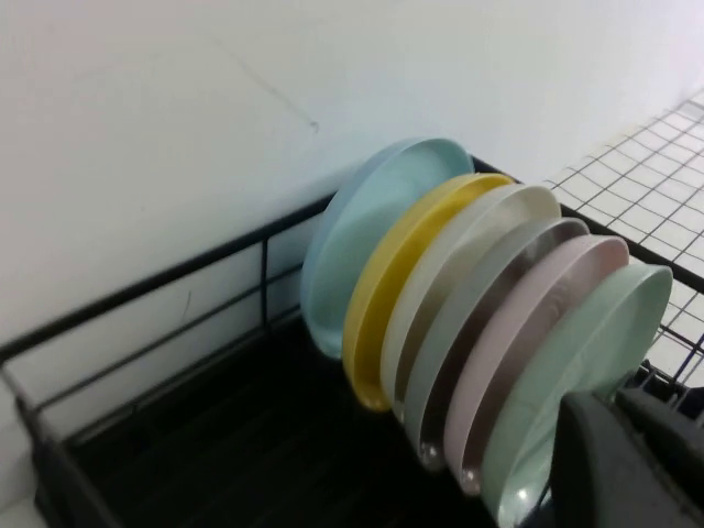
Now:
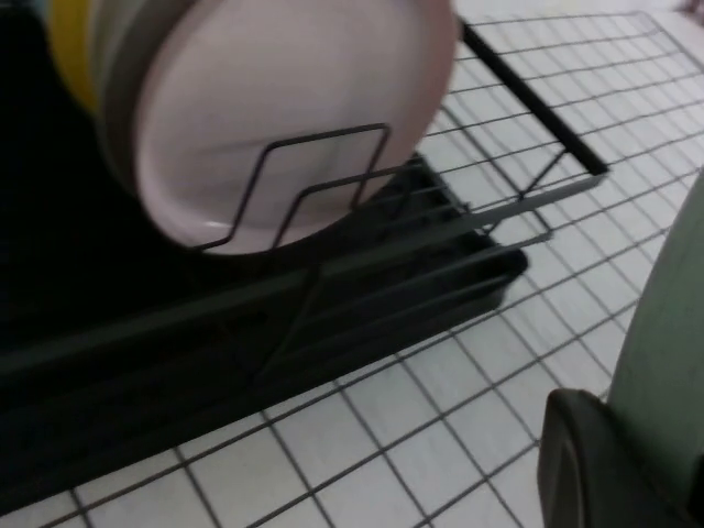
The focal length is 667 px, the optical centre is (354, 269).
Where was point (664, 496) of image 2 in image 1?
on the gripper
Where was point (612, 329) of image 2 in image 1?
out of view
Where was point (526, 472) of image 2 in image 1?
out of view
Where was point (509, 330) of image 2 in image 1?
out of view
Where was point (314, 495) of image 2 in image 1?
out of view
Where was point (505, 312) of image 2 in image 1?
out of view
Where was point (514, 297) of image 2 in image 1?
out of view
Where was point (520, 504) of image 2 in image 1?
out of view
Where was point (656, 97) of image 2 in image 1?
out of view
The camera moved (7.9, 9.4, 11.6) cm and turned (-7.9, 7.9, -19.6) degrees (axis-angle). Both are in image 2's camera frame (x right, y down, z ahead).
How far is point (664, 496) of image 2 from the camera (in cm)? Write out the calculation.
Same point in image 1: it moves with the camera, so can't triangulate
Estimated depth: about 7.9 cm
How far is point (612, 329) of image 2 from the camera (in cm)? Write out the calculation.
Same point in image 1: out of view, so can't triangulate
Estimated depth: about 54.2 cm
